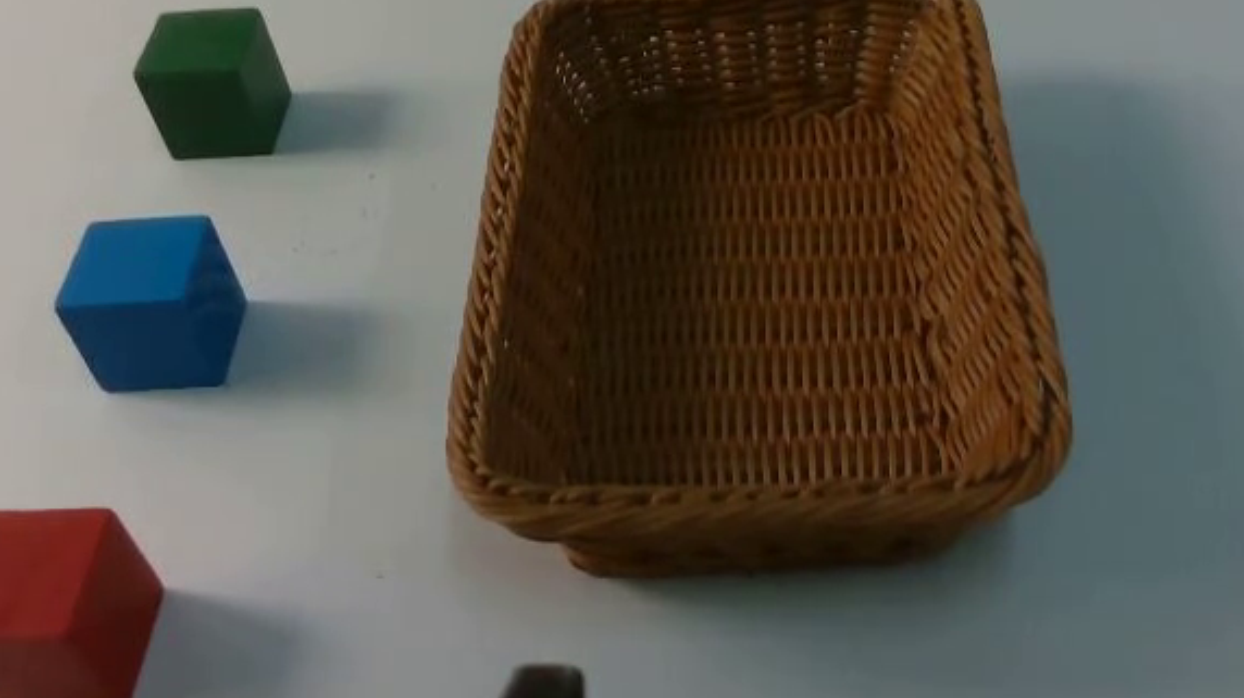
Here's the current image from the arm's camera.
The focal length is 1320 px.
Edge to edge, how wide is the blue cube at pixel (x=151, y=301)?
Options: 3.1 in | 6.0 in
3.1 in
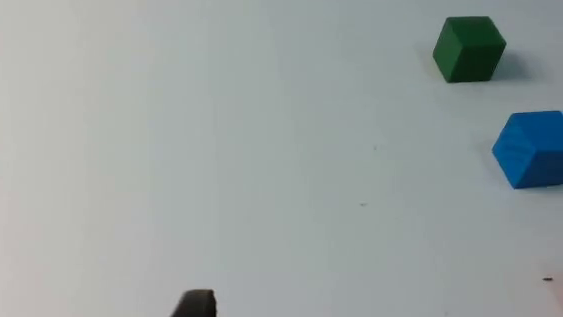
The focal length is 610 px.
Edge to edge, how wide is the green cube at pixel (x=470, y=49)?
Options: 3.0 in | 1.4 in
3.0 in
